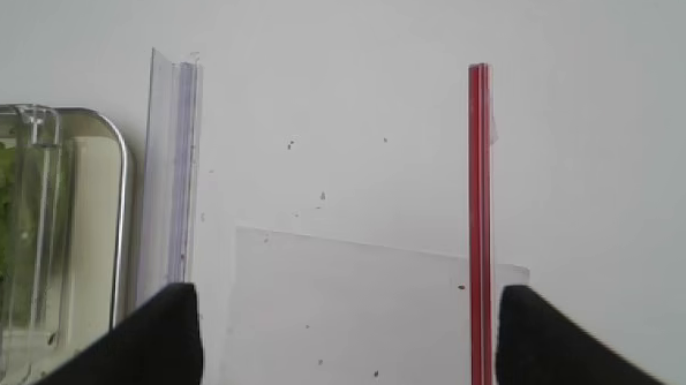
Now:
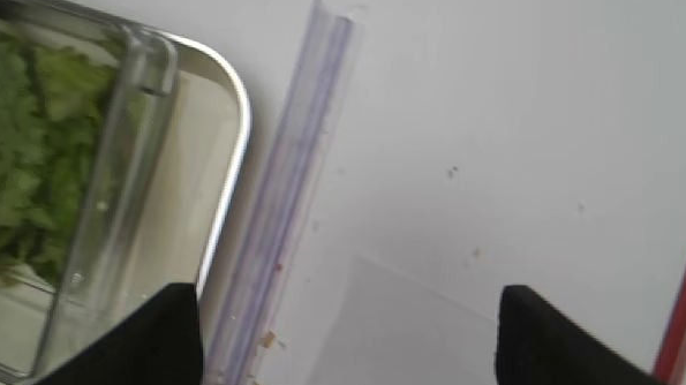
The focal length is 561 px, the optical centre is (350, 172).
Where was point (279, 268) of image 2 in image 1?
[183, 257]
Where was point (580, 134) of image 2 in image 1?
[368, 92]
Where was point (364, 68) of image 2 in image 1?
[207, 94]
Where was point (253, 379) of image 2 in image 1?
hidden
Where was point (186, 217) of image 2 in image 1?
[104, 242]
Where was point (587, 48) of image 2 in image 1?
[354, 34]
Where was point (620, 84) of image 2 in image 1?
[383, 50]
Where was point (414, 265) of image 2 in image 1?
[282, 223]
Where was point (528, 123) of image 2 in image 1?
[331, 96]
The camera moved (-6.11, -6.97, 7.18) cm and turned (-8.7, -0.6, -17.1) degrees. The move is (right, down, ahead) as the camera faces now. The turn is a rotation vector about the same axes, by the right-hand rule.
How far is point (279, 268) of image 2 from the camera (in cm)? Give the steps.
Same point in image 1: (183, 257)
Lens distortion: small
Without the rotation = (183, 257) rotated by (8.7, 0.6, 17.1) degrees = (185, 121)
Shift in y = 121 - 268 = -147 px
Pixels from centre = 121 - 172 = -51 px
Depth = (focal length * move down - pixels from centre * move ahead) / shift = (561 * (-6.97) - (-51) * 7.18) / (-147) = (-3910.17 - (-366.18)) / (-147) = -3543.99 / (-147) = 24.1 cm
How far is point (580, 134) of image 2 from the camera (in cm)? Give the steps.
Same point in image 1: (368, 92)
Lens distortion: small
Without the rotation = (368, 92) rotated by (8.7, 0.6, 17.1) degrees = (411, 14)
Shift in x = 411 - 580 = -169 px
Pixels from centre = 411 - 350 = 61 px
Depth = (focal length * move right - pixels from centre * move ahead) / shift = (561 * (-6.11) - 61 * 7.18) / (-169) = (-3427.71 - 437.98) / (-169) = -3865.69 / (-169) = 22.9 cm
